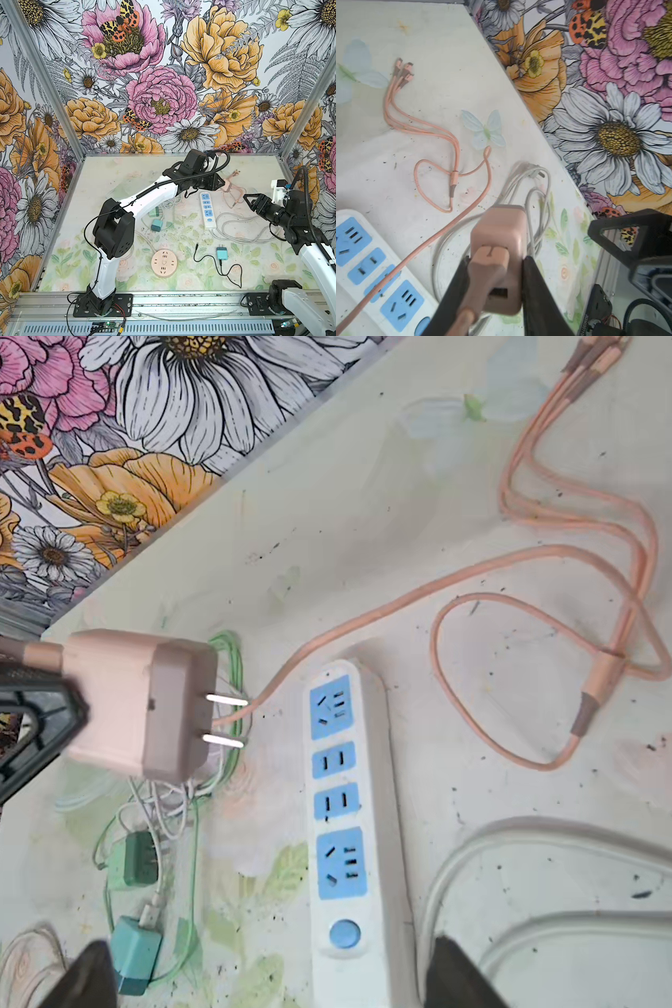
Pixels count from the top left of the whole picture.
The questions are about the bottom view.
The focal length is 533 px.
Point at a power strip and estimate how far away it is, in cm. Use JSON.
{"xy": [349, 819], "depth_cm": 30.9}
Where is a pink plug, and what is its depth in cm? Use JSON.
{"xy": [131, 704], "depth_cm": 17.0}
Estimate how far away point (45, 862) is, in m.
0.64
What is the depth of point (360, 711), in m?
0.33
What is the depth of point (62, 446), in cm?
62.8
